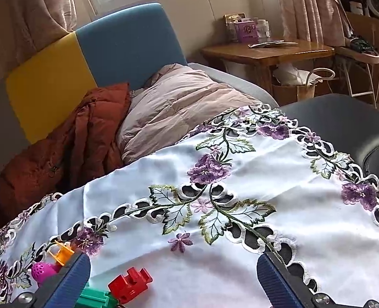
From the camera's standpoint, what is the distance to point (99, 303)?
0.157 m

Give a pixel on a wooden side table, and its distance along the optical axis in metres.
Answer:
(267, 51), 0.773 metres

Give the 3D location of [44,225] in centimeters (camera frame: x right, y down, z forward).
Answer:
(-26.5, 12.1, 30.6)

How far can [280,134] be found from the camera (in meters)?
0.352

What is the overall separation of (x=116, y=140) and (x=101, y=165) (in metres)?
0.083

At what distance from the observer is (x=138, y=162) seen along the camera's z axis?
387 millimetres

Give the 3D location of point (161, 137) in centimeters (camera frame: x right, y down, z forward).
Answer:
(-6.3, -3.8, 48.1)

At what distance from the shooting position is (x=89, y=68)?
731mm

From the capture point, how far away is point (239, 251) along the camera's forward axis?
0.207 m

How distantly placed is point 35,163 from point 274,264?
0.777m

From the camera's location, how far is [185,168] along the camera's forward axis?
33.5cm

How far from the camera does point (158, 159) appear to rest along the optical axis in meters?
0.370

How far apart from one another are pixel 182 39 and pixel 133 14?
39.1cm

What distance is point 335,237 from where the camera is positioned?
0.608 feet

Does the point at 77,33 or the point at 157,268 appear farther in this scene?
the point at 77,33

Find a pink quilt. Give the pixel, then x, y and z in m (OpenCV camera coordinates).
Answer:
(181,102), at (-0.017, -0.127, 0.514)

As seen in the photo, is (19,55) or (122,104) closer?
(122,104)

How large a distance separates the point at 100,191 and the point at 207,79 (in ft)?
1.396
